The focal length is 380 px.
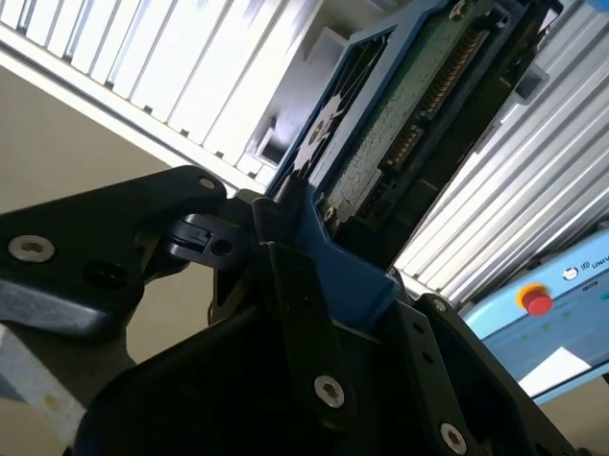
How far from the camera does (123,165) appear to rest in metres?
0.41

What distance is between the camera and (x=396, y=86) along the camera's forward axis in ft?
0.43

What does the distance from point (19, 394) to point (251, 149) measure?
0.35 metres

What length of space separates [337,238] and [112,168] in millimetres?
369

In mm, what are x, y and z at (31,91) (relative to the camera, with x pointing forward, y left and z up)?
(374, 273, 136)

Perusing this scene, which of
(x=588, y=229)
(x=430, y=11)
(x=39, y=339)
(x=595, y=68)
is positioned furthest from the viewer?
(x=588, y=229)

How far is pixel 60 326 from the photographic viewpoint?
0.06 meters

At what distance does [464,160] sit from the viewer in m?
0.12

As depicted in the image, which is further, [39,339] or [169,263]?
[169,263]

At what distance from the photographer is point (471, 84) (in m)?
0.11

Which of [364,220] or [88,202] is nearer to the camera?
[88,202]

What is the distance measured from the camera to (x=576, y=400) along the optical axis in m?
0.93

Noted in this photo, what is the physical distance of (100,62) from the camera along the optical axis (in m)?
0.36

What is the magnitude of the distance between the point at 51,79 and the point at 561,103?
50.3 centimetres

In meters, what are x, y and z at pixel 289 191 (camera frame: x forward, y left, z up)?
(0.155, 0.006, 0.015)

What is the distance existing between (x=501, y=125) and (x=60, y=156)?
0.47 metres

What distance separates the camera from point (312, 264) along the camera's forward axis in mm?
100

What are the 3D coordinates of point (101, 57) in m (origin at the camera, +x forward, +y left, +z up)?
(0.355, 0.193, 0.162)

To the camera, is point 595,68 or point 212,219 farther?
point 595,68

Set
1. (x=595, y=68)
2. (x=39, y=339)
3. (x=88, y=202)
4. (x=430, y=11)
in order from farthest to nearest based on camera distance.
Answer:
(x=595, y=68), (x=430, y=11), (x=88, y=202), (x=39, y=339)

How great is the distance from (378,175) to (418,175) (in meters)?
0.01

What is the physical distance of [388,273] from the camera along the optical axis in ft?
0.39

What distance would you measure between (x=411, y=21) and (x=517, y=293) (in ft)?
1.30
